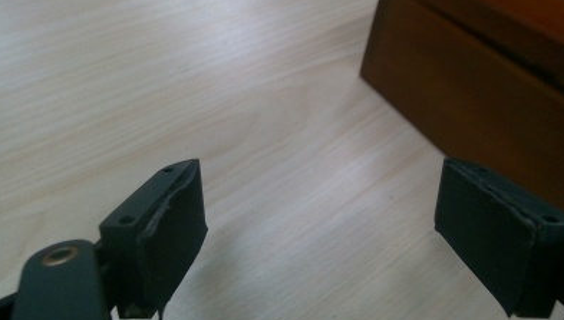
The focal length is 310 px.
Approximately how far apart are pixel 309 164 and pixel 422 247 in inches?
2.21

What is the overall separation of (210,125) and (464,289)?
4.88 inches

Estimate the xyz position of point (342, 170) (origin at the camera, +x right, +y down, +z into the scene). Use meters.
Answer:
(0.027, 0.004, 0.136)

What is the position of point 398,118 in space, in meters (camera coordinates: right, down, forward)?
(0.057, -0.021, 0.151)

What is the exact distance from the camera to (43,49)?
0.175m

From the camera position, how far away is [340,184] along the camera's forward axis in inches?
5.21

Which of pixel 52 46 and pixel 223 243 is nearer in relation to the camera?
pixel 223 243

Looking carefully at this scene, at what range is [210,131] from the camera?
0.481 ft

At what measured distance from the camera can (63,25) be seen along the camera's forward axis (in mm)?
186

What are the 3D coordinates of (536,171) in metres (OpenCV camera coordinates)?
(0.089, 0.004, 0.106)

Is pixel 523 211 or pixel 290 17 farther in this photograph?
pixel 290 17

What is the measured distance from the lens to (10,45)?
17.6 centimetres

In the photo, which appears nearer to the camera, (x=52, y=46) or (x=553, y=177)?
(x=553, y=177)

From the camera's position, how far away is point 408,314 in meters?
0.106

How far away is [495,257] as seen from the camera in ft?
0.227

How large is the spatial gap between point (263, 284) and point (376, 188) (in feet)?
0.198

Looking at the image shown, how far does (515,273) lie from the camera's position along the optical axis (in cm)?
6.4

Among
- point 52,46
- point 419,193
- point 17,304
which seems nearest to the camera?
point 17,304

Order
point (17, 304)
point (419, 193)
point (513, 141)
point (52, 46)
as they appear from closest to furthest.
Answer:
point (17, 304), point (513, 141), point (419, 193), point (52, 46)

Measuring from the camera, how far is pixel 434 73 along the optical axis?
123 mm

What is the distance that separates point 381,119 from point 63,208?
0.144 meters

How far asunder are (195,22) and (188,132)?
0.083m

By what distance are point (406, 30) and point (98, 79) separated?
0.153 metres
